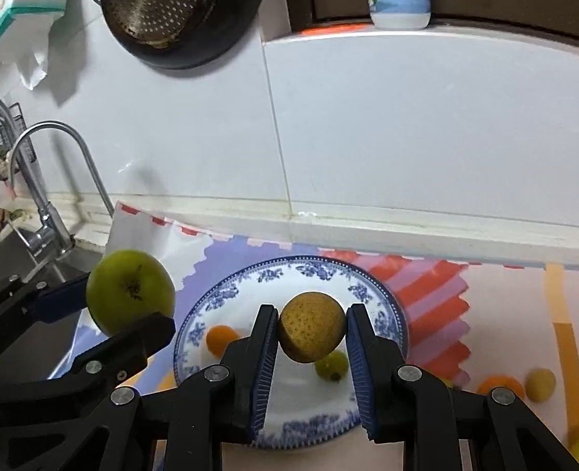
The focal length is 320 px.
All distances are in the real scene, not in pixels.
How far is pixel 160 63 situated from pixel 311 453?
0.402 m

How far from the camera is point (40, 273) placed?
0.496m

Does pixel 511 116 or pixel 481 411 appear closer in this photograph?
pixel 481 411

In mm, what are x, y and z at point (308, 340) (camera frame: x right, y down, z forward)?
(6, 36, 105)

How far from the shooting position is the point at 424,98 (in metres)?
0.247

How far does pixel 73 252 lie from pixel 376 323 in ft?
1.877

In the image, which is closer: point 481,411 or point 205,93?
point 481,411

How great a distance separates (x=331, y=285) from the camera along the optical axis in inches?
12.91

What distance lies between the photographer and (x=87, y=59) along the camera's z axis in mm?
350

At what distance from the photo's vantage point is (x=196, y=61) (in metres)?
0.292

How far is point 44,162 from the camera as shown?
571 mm

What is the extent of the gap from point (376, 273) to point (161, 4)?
0.359 m

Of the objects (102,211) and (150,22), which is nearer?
(150,22)

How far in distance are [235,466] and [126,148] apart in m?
0.438

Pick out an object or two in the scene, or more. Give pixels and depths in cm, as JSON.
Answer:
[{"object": "smaller yellow-brown fruit", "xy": [312, 327], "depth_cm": 10.7}, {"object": "blue-patterned plate", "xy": [374, 286], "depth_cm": 30.7}]

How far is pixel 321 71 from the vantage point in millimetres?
268

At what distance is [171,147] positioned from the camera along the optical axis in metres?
0.394

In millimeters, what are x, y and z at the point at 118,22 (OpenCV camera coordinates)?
(-195, -231, 256)
